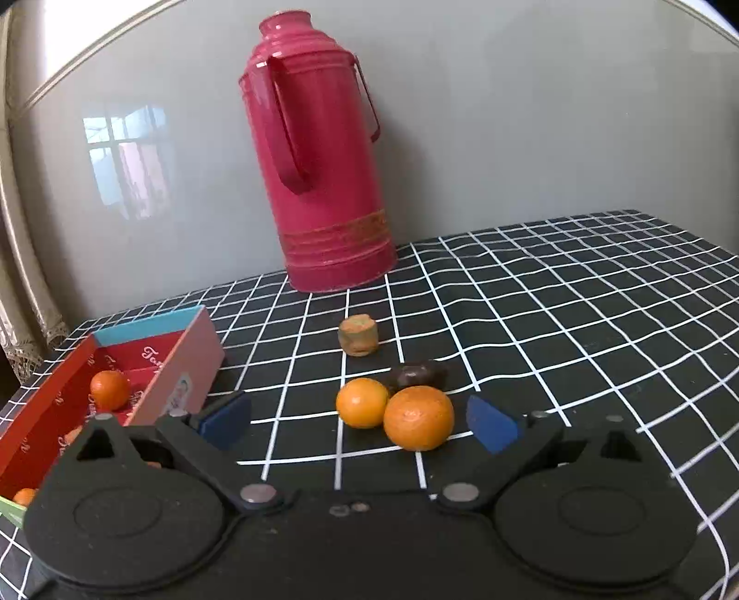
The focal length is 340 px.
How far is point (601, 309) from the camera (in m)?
0.255
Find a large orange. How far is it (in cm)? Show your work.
Location: (419, 415)
Endpoints: (384, 418), (454, 418)
Size in pixels = 454 - 384 = 70 px
Real size: about 3.7 cm
Distance = focal length * real size / size in pixels = 340 * 3.7 / 70 = 18.0 cm
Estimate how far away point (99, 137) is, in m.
0.424
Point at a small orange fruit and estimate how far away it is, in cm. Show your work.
Location: (363, 399)
Endpoints: (354, 427), (367, 378)
Size in pixels = sqrt((367 - 354)^2 + (427 - 378)^2) = 51 px
Real size: about 3.1 cm
Distance = focal length * real size / size in pixels = 340 * 3.1 / 51 = 20.7 cm
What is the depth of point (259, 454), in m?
0.201
